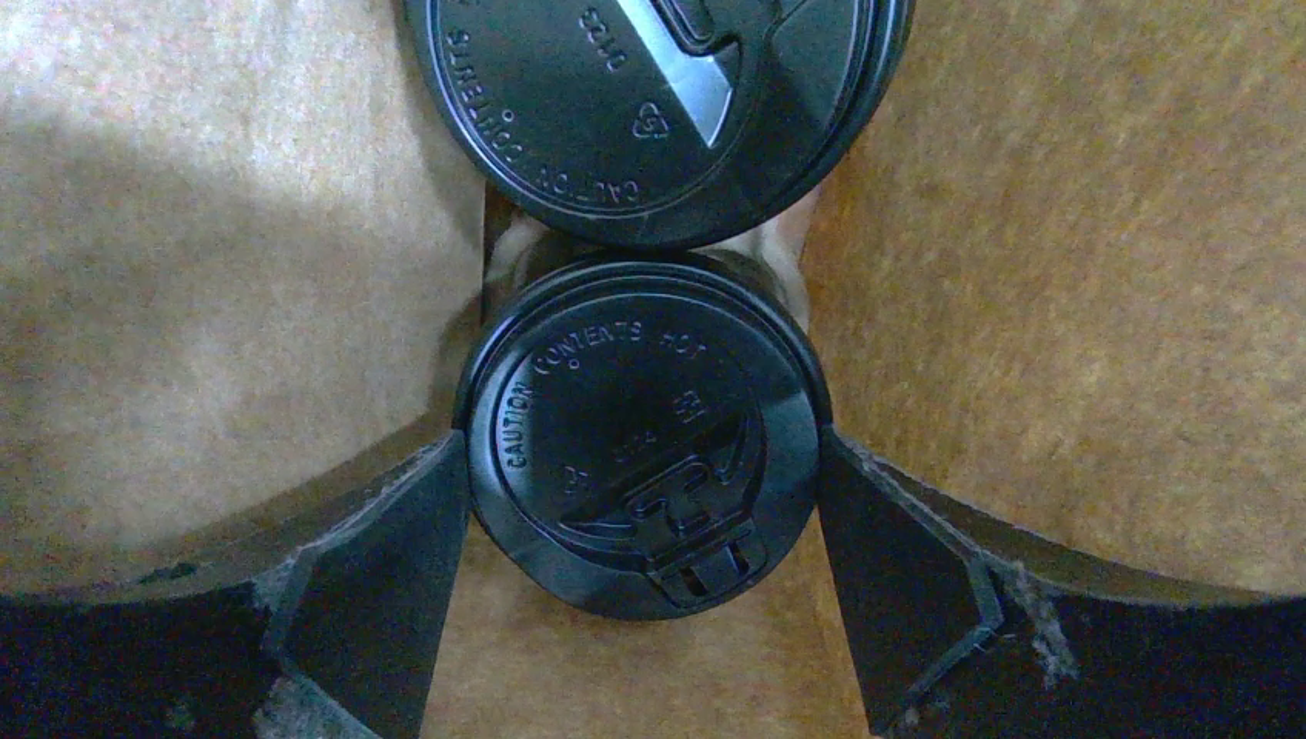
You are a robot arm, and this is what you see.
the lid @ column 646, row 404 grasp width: 2.8in.
